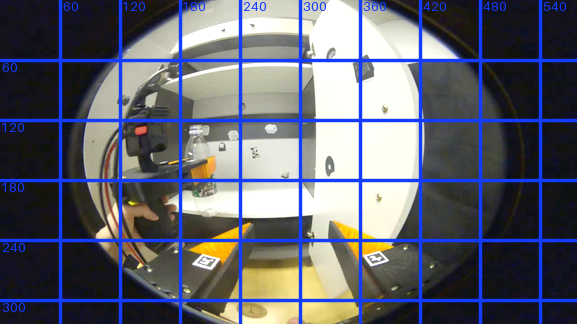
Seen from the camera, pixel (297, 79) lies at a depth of 40.8 centimeters.
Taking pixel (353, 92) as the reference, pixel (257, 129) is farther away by 39.9 centimeters.
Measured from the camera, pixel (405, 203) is 8.9 centimeters away.
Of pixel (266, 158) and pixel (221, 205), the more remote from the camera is pixel (266, 158).
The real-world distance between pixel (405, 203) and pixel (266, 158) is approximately 53.1 centimeters.
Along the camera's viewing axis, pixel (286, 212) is 34.6 centimeters out.
